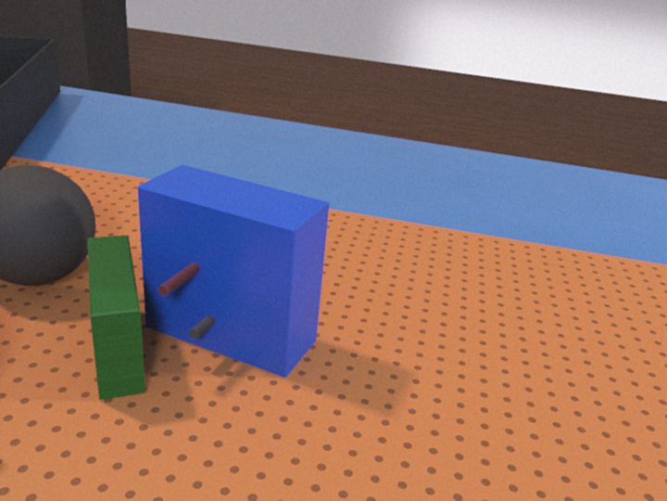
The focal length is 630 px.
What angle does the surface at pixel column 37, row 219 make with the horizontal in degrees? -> 62
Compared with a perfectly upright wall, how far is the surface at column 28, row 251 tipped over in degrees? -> 0
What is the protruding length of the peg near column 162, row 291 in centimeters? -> 2.2
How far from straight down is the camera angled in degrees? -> 62
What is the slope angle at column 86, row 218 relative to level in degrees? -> 76
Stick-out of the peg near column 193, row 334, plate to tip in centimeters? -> 1.3
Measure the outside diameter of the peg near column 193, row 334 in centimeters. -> 0.5
